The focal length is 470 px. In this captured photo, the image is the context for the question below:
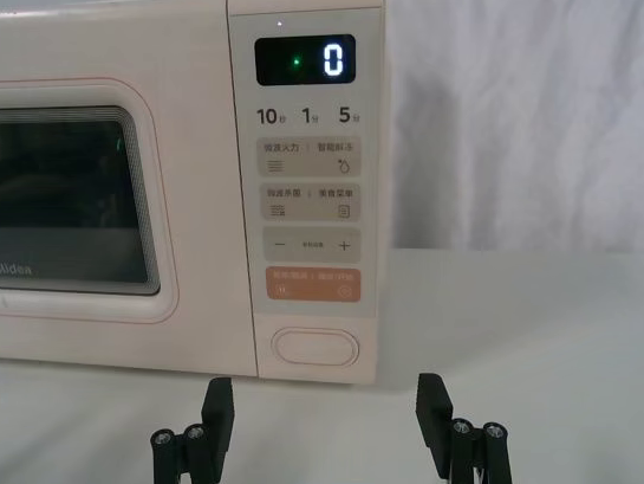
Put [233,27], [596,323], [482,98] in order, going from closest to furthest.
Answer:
1. [233,27]
2. [596,323]
3. [482,98]

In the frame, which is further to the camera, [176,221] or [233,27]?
[176,221]

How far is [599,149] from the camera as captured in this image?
590 millimetres

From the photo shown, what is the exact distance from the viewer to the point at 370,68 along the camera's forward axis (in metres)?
0.240

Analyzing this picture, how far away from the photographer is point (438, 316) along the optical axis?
1.375 feet

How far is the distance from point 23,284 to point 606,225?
663mm

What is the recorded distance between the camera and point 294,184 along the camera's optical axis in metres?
0.268

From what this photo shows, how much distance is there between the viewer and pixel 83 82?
257 mm

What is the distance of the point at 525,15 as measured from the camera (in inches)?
21.56

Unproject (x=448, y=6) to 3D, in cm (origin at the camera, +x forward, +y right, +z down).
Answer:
(55.5, 15.1, -28.1)

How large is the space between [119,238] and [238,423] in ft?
0.471

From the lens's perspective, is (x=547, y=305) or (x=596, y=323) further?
(x=547, y=305)

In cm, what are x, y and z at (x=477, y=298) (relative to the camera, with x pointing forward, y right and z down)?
(44.7, 14.7, 5.4)

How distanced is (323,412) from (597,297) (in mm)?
300

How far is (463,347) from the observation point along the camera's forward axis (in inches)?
14.92

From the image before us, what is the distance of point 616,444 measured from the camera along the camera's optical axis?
11.38 inches

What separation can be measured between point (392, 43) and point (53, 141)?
0.435 meters

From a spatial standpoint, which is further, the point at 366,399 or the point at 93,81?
the point at 366,399

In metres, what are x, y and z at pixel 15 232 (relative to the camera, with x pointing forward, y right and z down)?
(0.309, -0.211, -0.006)

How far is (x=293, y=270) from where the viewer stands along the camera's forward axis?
0.948ft

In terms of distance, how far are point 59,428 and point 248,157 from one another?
0.215 m

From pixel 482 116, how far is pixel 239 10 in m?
0.438

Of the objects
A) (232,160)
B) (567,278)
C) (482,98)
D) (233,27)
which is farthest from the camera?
(482,98)
